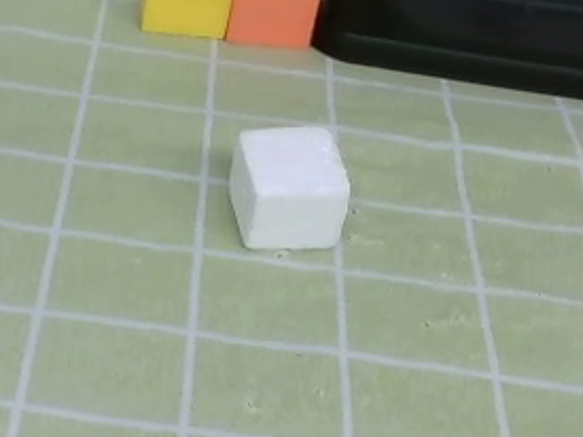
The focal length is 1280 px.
Question: How much jaw opening does the white block require?
Answer: It's about 4.1 cm across.

